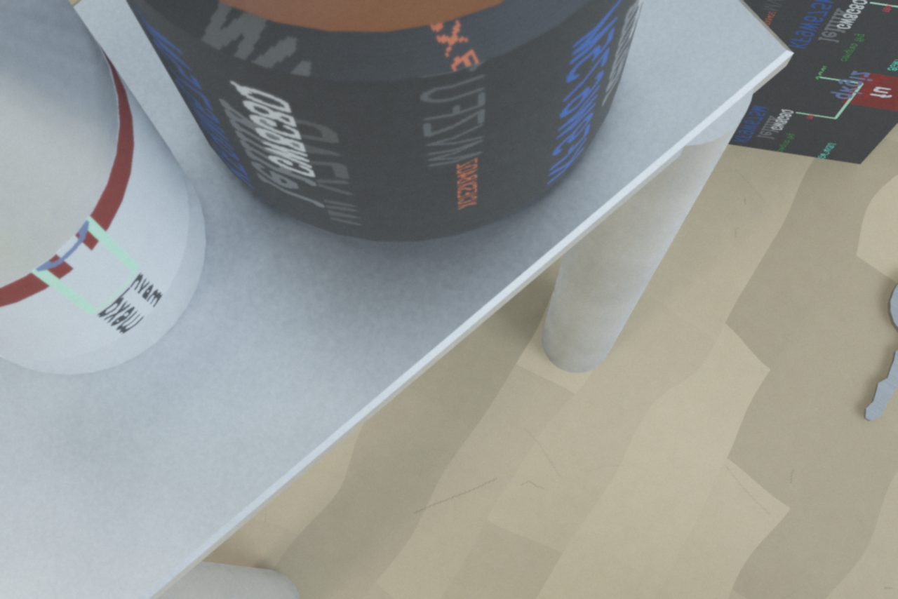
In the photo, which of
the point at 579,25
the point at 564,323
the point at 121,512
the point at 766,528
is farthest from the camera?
the point at 766,528

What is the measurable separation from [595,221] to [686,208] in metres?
0.056

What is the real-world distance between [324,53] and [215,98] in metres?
0.031

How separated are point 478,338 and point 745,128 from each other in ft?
0.381

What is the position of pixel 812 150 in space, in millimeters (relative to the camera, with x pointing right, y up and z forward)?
(126, 52, 500)

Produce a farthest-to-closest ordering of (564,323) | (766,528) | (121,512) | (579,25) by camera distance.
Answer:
1. (766,528)
2. (564,323)
3. (121,512)
4. (579,25)

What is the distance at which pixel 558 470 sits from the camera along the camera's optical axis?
486 millimetres

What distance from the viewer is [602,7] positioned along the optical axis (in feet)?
0.553

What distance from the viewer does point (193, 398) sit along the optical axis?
23.5 centimetres

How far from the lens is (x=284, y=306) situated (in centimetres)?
23.8

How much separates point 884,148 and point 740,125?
5.9 centimetres

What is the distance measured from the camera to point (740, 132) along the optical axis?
0.494 m

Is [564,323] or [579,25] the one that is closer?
[579,25]

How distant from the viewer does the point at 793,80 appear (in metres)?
0.441

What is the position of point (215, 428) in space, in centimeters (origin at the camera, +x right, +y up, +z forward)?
(-3.8, -2.1, 23.4)

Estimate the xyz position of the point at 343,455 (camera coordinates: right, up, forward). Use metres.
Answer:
(-0.036, -0.053, 0.488)

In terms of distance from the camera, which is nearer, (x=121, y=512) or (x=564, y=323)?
(x=121, y=512)

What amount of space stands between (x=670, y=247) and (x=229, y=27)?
0.357 meters

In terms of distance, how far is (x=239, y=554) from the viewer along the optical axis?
0.482 metres

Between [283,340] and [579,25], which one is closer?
[579,25]

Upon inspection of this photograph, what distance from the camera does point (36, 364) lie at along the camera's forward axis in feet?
0.742

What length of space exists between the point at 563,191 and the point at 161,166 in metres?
0.070

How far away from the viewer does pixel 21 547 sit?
230mm
